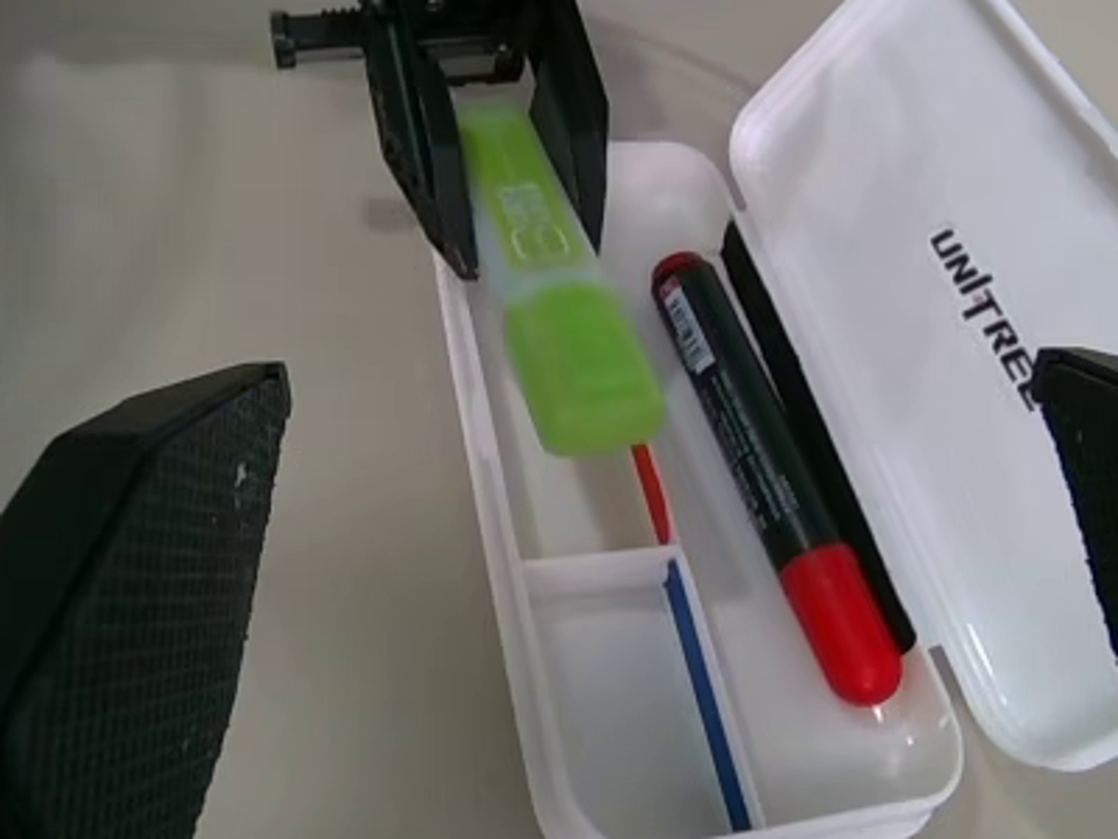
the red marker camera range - 10.5 in.
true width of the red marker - 0.7 in.
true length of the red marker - 5.0 in.
